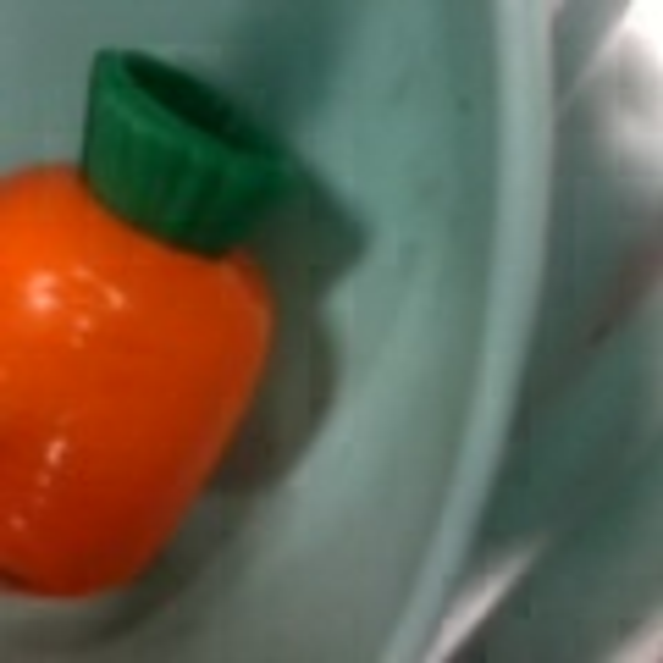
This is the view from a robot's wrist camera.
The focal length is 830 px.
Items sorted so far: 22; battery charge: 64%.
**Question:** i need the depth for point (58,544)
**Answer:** 8.0 centimetres

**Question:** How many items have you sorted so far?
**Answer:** I have sorted 22 items so far.

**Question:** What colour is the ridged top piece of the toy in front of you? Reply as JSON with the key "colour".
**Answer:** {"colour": "green"}

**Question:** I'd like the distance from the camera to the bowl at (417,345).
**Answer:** 8.6 centimetres

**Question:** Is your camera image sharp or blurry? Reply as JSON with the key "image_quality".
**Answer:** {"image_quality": "blurry"}

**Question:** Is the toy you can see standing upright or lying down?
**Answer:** The toy is lying down.

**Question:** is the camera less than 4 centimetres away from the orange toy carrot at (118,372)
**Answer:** no

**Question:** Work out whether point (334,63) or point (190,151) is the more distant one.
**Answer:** point (334,63)

